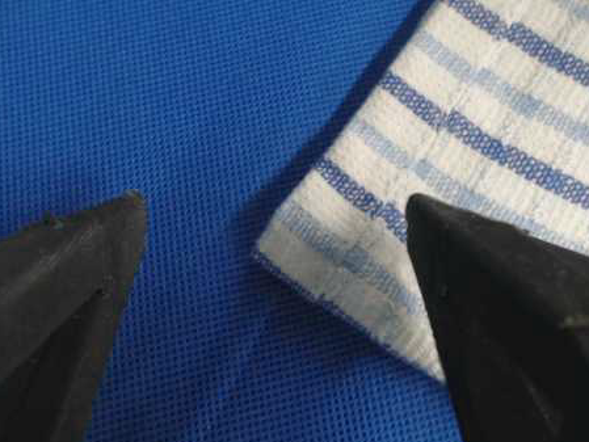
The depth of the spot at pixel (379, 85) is 7.5 inches.
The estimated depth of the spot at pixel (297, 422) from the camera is 6.9 inches.
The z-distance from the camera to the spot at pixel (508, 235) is 5.2 inches.
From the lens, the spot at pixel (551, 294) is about 4.2 inches away.
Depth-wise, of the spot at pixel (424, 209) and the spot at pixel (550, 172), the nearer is the spot at pixel (424, 209).
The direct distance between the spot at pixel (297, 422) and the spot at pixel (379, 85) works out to 3.0 inches.
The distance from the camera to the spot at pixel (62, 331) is 5.4 inches.
